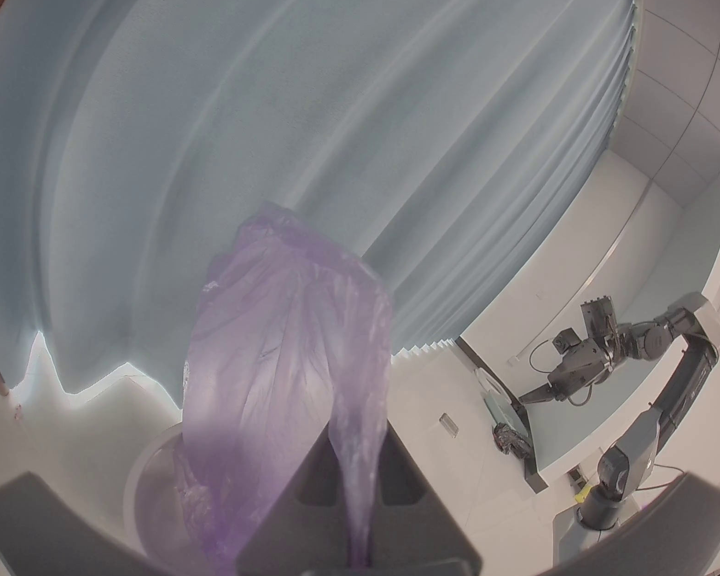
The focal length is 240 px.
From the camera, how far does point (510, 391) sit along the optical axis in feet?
6.537

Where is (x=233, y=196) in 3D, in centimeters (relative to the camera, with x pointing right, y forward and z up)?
(-13.1, 21.9, 9.5)

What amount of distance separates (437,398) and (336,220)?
114.7 cm

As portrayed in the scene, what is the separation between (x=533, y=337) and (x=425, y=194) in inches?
86.44

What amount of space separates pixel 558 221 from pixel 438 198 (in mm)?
2220

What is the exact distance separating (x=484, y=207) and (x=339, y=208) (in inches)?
19.70

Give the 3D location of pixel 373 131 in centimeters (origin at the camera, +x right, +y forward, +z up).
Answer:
(2.1, 31.5, 23.1)

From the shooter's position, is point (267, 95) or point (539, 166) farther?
point (539, 166)

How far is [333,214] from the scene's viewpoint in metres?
0.357

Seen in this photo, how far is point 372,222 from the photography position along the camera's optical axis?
0.362 m

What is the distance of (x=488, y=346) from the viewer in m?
2.125

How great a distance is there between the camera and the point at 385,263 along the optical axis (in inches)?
21.45

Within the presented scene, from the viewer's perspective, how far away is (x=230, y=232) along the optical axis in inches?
9.08

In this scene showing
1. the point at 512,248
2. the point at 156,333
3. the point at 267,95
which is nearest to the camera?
the point at 267,95

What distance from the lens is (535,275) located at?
1.956 meters

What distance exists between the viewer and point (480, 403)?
1477mm

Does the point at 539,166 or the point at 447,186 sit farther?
the point at 539,166

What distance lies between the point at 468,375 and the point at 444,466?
1152mm

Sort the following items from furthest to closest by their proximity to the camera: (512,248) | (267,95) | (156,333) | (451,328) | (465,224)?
1. (451,328)
2. (512,248)
3. (465,224)
4. (156,333)
5. (267,95)

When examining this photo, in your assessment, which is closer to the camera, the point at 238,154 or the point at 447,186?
the point at 238,154

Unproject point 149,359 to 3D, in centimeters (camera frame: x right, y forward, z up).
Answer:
(-33.2, 28.8, -11.4)

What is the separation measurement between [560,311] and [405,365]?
5.712ft

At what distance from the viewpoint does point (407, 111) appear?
30.5 centimetres
